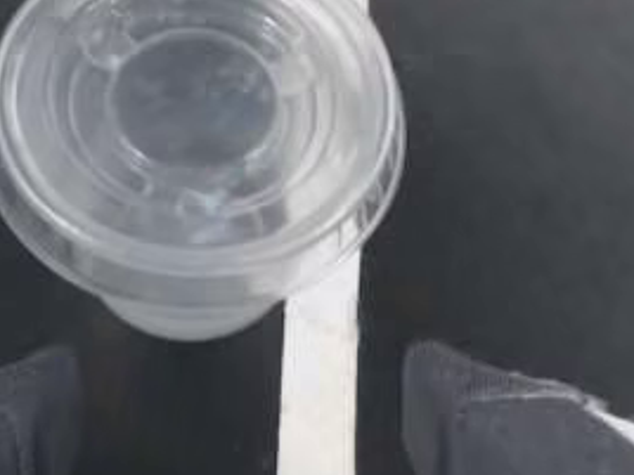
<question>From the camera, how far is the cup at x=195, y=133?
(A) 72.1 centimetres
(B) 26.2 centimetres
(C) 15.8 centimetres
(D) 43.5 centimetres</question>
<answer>(C) 15.8 centimetres</answer>
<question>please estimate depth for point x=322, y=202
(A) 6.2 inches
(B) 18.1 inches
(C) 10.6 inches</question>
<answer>(A) 6.2 inches</answer>
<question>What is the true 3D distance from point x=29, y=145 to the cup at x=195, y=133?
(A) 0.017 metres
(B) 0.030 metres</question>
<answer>(A) 0.017 metres</answer>
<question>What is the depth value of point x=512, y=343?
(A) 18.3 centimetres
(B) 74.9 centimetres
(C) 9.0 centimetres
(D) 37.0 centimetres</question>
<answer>(A) 18.3 centimetres</answer>
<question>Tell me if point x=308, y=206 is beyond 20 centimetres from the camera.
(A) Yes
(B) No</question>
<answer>(B) No</answer>
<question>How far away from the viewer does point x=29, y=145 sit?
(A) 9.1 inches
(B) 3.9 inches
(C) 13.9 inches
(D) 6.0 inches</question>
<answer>(D) 6.0 inches</answer>
